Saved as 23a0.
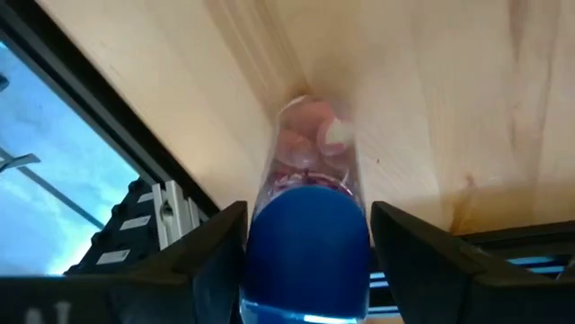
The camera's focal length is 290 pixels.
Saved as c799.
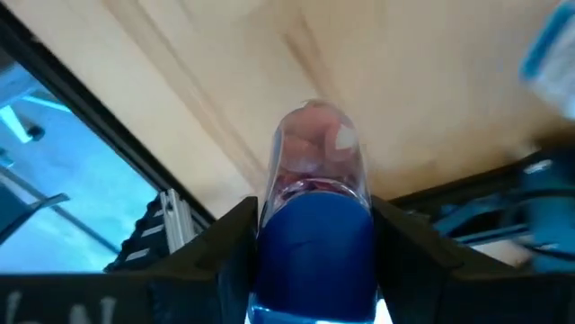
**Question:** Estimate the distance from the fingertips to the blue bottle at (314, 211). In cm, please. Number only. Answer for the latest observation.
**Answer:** 2.9

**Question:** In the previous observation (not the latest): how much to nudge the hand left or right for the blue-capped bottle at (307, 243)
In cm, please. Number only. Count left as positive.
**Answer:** 0.5

